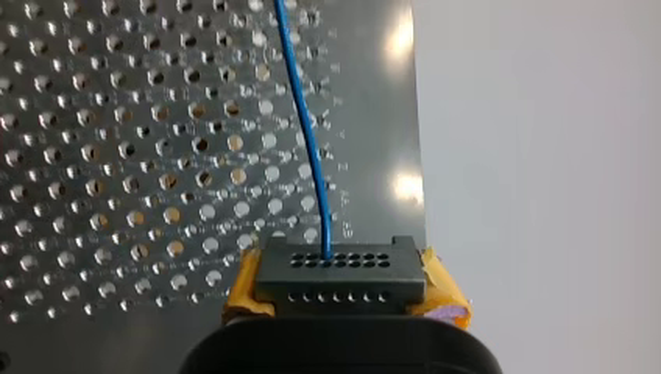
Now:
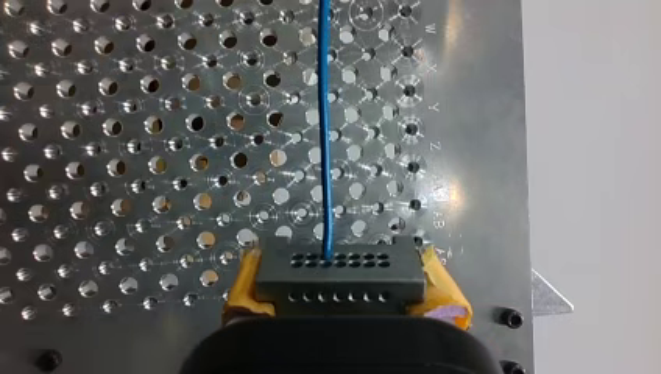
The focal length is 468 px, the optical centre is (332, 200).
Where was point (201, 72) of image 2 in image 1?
[132, 104]
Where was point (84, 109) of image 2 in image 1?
[27, 139]
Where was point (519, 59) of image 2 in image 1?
[414, 91]
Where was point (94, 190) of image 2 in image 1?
[37, 211]
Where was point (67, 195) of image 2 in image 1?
[13, 215]
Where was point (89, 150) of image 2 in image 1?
[32, 175]
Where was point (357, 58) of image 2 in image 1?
[272, 91]
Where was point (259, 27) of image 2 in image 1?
[183, 64]
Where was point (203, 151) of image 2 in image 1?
[135, 174]
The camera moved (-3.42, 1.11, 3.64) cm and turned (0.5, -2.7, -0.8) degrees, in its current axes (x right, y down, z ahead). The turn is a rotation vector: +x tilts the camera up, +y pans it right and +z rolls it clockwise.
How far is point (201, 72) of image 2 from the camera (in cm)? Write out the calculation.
In image 1: (132, 104)
Lens distortion: small
With the camera's turn undone = (132, 104) rotated by (-0.5, 2.7, 0.8) degrees = (159, 107)
Disparity in x = 159 - 201 = -42 px
Pixels from centre = 159 - 332 = -173 px
Depth = (focal length · move right - pixels from centre · move ahead) / disparity = (468 · (-3.42) - (-173) · 3.64) / (-42) = (-1600.56 - (-629.72)) / (-42) = -970.84 / (-42) = 23.1 cm
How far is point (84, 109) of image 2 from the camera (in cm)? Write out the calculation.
In image 1: (27, 139)
Lens distortion: small
With the camera's turn undone = (27, 139) rotated by (-0.5, 2.7, 0.8) degrees = (59, 141)
Disparity in y = 141 - 109 = 32 px
Pixels from centre = 141 - 200 = -59 px
Depth = (focal length · move down - pixels from centre · move ahead) / disparity = (468 · 1.11 - (-59) · 3.64) / 32 = (519.48 - (-214.76)) / 32 = 734.24 / 32 = 22.9 cm
